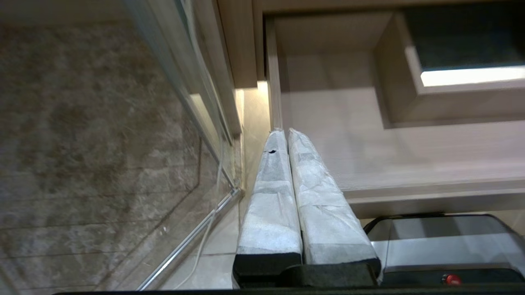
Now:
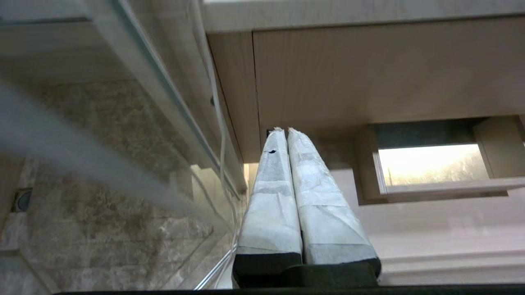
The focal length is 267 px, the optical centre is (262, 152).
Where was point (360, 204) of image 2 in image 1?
[386, 128]
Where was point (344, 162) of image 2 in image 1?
[364, 78]
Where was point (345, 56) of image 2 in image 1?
out of view
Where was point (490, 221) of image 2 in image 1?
out of view
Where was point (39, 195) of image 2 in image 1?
out of view
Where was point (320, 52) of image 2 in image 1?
out of view
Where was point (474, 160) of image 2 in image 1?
out of view
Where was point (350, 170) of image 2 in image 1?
[372, 88]
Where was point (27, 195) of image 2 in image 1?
out of view
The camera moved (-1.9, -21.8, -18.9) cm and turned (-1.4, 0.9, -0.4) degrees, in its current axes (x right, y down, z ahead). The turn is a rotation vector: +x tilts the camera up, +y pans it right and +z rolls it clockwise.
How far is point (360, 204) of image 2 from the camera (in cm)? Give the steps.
Match in image 1: (386, 128)
Lens distortion: small
With the camera's turn undone = (386, 128) rotated by (1.4, -0.9, 0.4) degrees = (381, 122)
Parallax in y = 122 - 204 = -82 px
Pixels from centre = 122 - 152 = -30 px
Depth = (focal length * move down - pixels from centre * move ahead) / parallax = (267 * (-21.8) - (-30) * (-18.9)) / (-82) = (-5820.6 - 567) / (-82) = -6387.6 / (-82) = 77.9 cm
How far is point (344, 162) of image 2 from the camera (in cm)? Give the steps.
Match in image 1: (364, 78)
Lens distortion: small
With the camera's turn undone = (364, 78) rotated by (1.4, -0.9, 0.4) degrees = (360, 72)
Parallax in y = 72 - 162 = -90 px
Pixels from centre = 72 - 152 = -80 px
Depth = (focal length * move down - pixels from centre * move ahead) / parallax = (267 * (-21.8) - (-80) * (-18.9)) / (-90) = (-5820.6 - 1512) / (-90) = -7332.6 / (-90) = 81.5 cm
